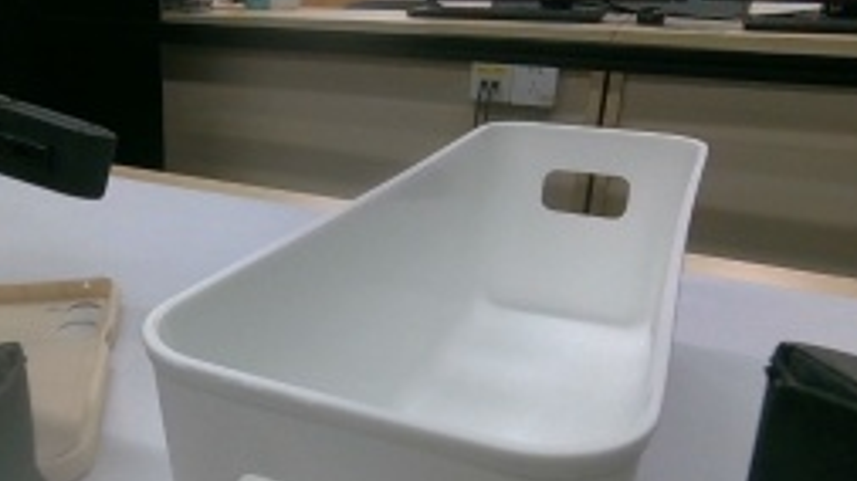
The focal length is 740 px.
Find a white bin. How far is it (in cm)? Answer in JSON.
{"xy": [411, 364], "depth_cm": 30.6}
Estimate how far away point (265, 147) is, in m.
1.803
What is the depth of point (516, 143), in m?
0.354
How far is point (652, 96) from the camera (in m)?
1.407
